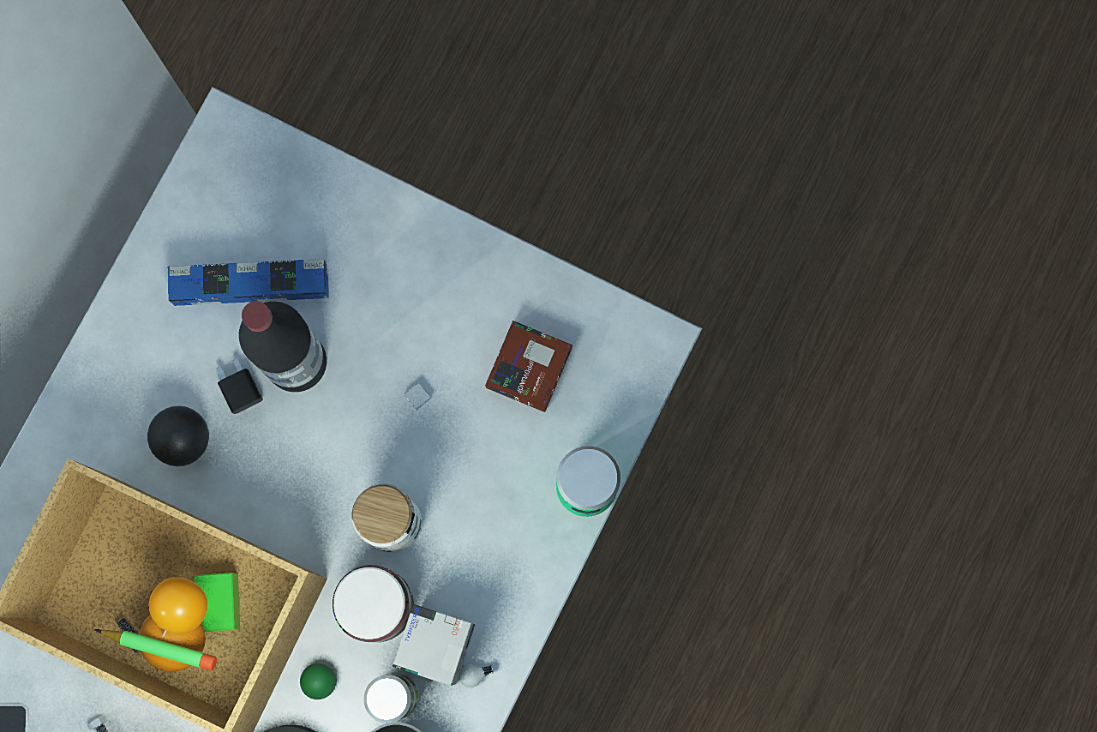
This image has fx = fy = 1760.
**Looking at this photo, what's the depth of the marker near (162, 649)? Answer in m. Digits only.**
1.98

**Looking at this photo, what's the depth of the spot at pixel (776, 55)? Answer in m. Digits only.**
2.85

**Looking at this photo, what's the depth of the block near (417, 396)? Answer in m. Digits only.**
2.14

**Looking at this photo, what's the depth of the spot at pixel (257, 592)? Answer in m. Digits only.**
2.11

**Looking at this photo, what's the depth of the box near (434, 645)? Answer in m. Digits only.**
1.98

**Looking at this photo, what's the depth of the bottle near (282, 345)? Answer in m. Digits only.**
1.94

**What's the as-the-crow-flies distance from the marker near (162, 649) to the block near (417, 396)? Answer in m. Digits only.**
0.42

